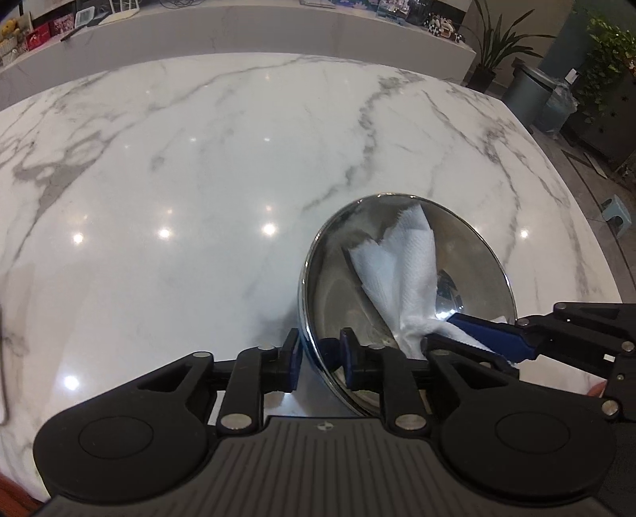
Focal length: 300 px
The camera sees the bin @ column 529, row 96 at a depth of 116.8 centimeters.
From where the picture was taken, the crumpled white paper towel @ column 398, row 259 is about 16.3 centimeters away.
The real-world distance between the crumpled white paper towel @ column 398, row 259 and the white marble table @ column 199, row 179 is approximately 18.0 centimeters.
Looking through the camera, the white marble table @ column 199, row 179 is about 23.5 centimeters away.
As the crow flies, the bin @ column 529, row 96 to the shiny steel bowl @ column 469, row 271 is 174.7 centimeters.
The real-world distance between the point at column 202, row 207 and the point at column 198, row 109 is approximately 15.0 centimeters.
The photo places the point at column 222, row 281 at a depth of 19.6 centimeters.
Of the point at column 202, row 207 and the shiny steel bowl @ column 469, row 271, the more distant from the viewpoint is the point at column 202, row 207.
